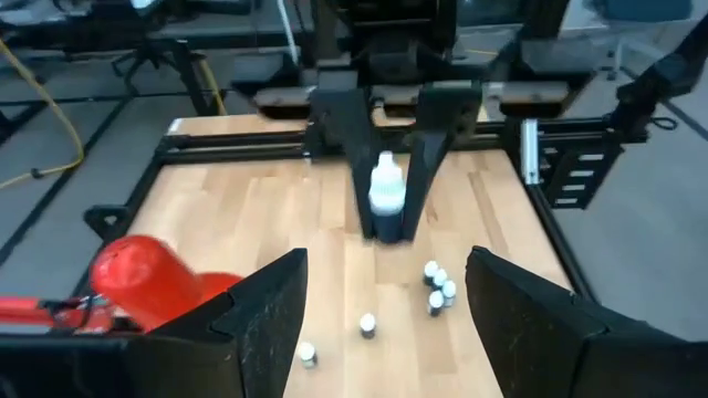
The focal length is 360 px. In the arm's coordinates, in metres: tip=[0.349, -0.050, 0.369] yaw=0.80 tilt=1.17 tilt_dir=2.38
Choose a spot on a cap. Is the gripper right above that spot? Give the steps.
Cap: pixel (367, 322)
Where the gripper would land: below the image
Gap right in the image: about -0.008 m
Gap up in the image: about 0.165 m
Image right, in the arm's axes = (cos(yaw), sin(yaw)) = (cos(0.80), sin(0.80)) = (0.697, 0.717)
Image up, in the arm's axes = (-sin(yaw), cos(yaw)) = (-0.717, 0.697)
Move = gap right * image right + gap up * image up = -0.008 * (0.697, 0.717) + 0.165 * (-0.717, 0.697) = (-0.124, 0.109) m
Goal = tip + move = (0.349, -0.050) + (-0.124, 0.109) = (0.225, 0.059) m
Distance to move = sqrt((-0.124)^2 + 0.109^2) = 0.165 m
Lined up (within 0.02 m)? 0.165 >= 0.02, so no
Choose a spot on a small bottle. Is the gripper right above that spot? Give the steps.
Small bottle: pixel (436, 296)
Where the gripper would land: below the image
Gap right in the image: about 0.083 m
Gap up in the image: about 0.198 m
Image right, in the arm's axes = (cos(yaw), sin(yaw)) = (cos(0.80), sin(0.80)) = (0.697, 0.717)
Image up, in the arm's axes = (-sin(yaw), cos(yaw)) = (-0.717, 0.697)
Move = gap right * image right + gap up * image up = 0.083 * (0.697, 0.717) + 0.198 * (-0.717, 0.697) = (-0.084, 0.198) m
Goal = tip + move = (0.349, -0.050) + (-0.084, 0.198) = (0.265, 0.148) m
Distance to move = sqrt((-0.084)^2 + 0.198^2) = 0.215 m
Lined up (within 0.02 m)? 0.215 >= 0.02, so no
